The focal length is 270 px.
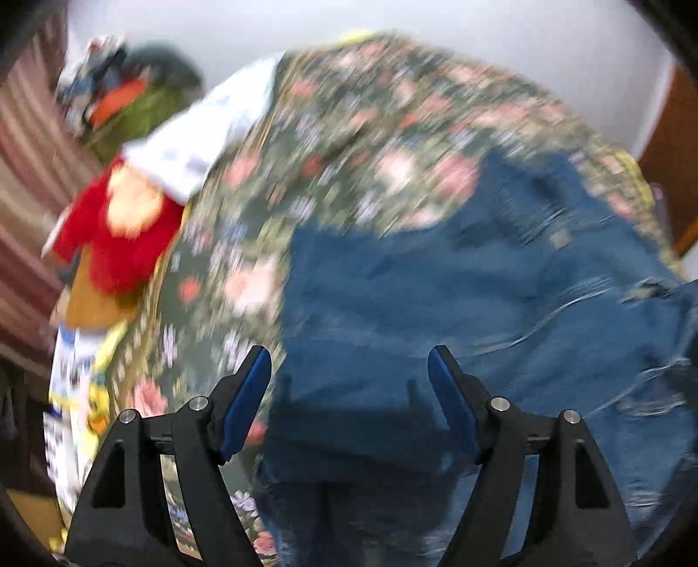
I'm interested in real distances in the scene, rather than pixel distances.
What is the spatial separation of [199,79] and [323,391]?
1.631 metres

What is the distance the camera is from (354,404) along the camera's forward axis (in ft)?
0.562

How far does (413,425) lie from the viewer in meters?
0.166

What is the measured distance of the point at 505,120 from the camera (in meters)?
0.282

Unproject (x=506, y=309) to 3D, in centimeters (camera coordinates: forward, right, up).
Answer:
(18.9, 12.7, -2.3)

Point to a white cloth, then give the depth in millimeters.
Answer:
(205, 131), 363 millimeters

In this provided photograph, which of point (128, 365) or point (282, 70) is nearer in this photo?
point (128, 365)

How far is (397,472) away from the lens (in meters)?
0.150

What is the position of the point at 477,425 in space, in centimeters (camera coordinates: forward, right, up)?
(6.5, 3.8, -4.3)

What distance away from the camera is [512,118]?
28.4 cm

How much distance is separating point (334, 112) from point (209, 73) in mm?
1281

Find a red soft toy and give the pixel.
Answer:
(118, 231)

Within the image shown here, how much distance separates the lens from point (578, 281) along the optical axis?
17.3 centimetres

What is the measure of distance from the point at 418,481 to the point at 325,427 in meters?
0.080

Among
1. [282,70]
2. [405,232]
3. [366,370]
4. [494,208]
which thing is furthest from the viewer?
[282,70]

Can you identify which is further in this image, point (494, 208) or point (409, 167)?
point (409, 167)

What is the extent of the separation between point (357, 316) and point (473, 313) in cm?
9.3

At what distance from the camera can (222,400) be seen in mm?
75

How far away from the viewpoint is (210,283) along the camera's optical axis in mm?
212
